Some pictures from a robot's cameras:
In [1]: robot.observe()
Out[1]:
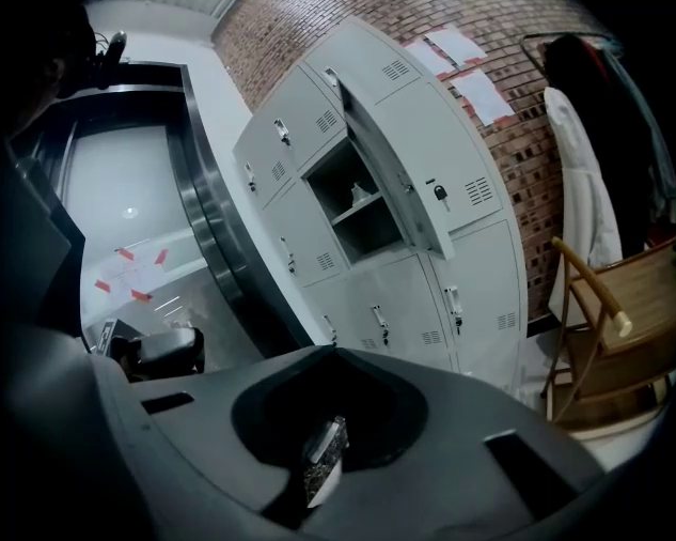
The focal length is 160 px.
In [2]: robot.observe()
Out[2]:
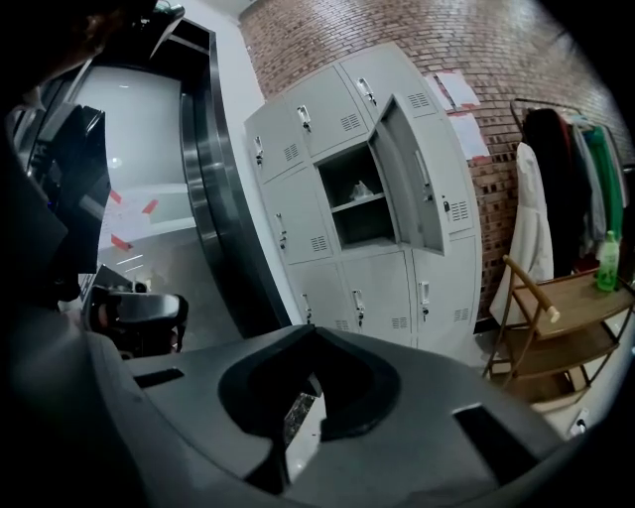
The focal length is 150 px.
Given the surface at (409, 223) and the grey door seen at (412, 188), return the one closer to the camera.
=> The grey door seen at (412, 188)
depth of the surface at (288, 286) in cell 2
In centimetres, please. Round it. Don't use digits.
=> Eighty-six centimetres
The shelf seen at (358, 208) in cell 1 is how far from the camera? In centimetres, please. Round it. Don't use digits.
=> Fifty-nine centimetres
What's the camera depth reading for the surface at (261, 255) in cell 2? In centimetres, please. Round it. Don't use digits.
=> Seventy-one centimetres
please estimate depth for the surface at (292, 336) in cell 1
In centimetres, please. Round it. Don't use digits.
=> Seventy-four centimetres
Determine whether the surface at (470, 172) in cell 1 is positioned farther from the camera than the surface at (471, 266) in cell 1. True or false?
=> False
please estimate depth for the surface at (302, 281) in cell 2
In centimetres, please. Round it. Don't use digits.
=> Eighty centimetres
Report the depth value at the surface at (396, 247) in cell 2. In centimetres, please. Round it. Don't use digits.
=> Fifty-six centimetres
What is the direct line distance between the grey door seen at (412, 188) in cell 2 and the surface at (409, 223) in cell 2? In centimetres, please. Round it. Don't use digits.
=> Twelve centimetres
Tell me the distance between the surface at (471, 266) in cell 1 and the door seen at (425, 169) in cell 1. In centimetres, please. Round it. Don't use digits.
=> Thirty-three centimetres
